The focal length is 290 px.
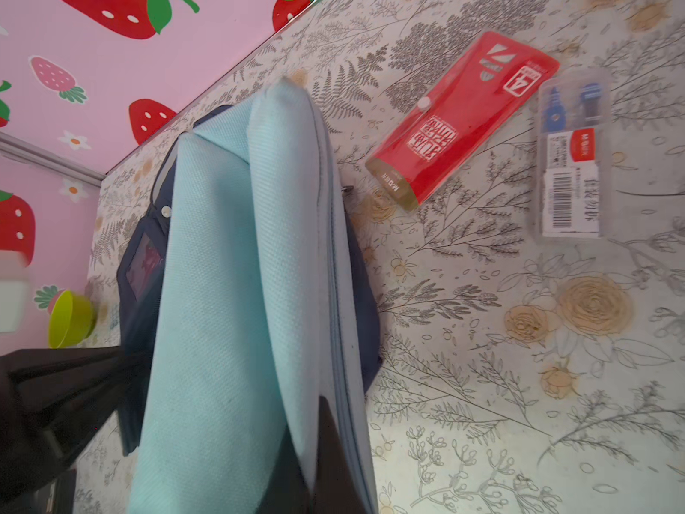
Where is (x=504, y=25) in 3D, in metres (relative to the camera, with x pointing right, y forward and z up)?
(0.154, 0.293, 0.210)

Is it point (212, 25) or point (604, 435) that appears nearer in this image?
point (604, 435)

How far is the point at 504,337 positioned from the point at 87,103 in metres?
0.83

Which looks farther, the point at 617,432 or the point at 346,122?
the point at 346,122

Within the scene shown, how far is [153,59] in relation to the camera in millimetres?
500

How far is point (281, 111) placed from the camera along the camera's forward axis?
0.09m

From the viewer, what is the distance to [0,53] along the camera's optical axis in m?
0.44

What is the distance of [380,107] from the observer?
1.115 ft

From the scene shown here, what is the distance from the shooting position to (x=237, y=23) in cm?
47.4

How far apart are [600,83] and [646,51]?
0.03 metres

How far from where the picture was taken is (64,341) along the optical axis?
516mm

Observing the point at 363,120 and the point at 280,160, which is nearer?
the point at 280,160

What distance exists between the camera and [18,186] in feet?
1.96

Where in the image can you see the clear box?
(572, 155)

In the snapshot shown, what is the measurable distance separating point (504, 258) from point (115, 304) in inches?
26.15

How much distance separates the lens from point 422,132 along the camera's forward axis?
11.82 inches

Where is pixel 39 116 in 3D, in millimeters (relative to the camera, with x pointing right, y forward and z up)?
(-668, 555, 289)

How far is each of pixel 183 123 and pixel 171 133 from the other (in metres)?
0.04

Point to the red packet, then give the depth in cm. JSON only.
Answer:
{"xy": [461, 119], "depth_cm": 28.3}
